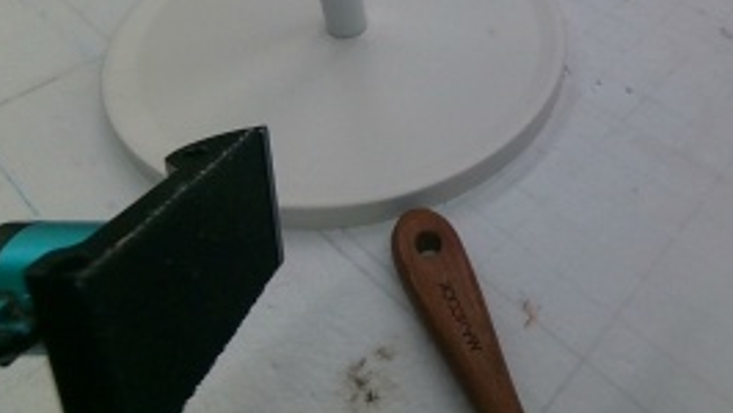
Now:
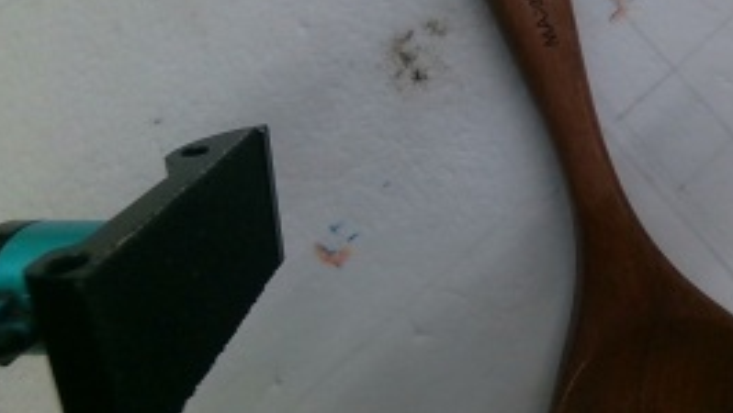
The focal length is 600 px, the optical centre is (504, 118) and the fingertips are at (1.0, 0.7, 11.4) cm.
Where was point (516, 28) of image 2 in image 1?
[446, 341]
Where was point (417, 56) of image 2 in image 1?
[370, 379]
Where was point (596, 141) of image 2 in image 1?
out of view
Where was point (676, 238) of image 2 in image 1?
out of view
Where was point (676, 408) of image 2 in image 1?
out of view
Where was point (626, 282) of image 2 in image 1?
out of view
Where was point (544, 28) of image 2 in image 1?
[468, 337]
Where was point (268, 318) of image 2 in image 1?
out of view
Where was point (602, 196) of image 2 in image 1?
out of view
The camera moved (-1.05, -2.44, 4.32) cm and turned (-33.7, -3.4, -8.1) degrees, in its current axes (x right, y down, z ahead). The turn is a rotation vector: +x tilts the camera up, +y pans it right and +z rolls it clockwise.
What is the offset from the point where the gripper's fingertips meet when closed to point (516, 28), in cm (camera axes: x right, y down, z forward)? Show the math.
Same point in image 1: (446, 341)
Lens distortion: small
With the camera's turn undone = (446, 341) rotated by (33.7, 3.4, 8.1) degrees = (479, -31)
Parallax in y = -31 - 28 = -59 px
Pixels from centre = -31 - 118 = -149 px
Depth = (focal length * move down - pixels from centre * move ahead) / parallax = (600 * (-2.44) - (-149) * 4.32) / (-59) = (-1464 - (-643.68)) / (-59) = -820.32 / (-59) = 13.9 cm
Right of the camera = (x - centre x) * depth / focal length = (516 - 504) * 13.9 / 600 = 0.3 cm
Down from the camera = (y - centre y) * depth / focal length = (28 - 118) * 13.9 / 600 = -2.1 cm
From the fingertips = (right, down, depth) - fingertips = (0.3, -2.1, 13.9) - (1.0, 0.7, 11.4) = (-0.7, -2.8, 2.5) cm
If I closed now, would that point be between the fingertips? no
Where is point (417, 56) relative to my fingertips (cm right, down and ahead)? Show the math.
Same point in image 1: (370, 379)
Lens distortion: small
With the camera's turn undone = (370, 379) rotated by (33.7, 3.4, 8.1) degrees = (406, -7)
Parallax in y = -7 - 56 = -63 px
Pixels from centre = -7 - 118 = -125 px
Depth = (focal length * move down - pixels from centre * move ahead) / parallax = (600 * (-2.44) - (-125) * 4.32) / (-63) = (-1464 - (-540)) / (-63) = -924 / (-63) = 14.7 cm
Right of the camera = (x - centre x) * depth / focal length = (417 - 504) * 14.7 / 600 = -2.1 cm
Down from the camera = (y - centre y) * depth / focal length = (56 - 118) * 14.7 / 600 = -1.5 cm
From the fingertips = (right, down, depth) - fingertips = (-2.1, -1.5, 14.7) - (1.0, 0.7, 11.4) = (-3.1, -2.2, 3.3) cm
If I closed now, would that point be between the fingertips? no
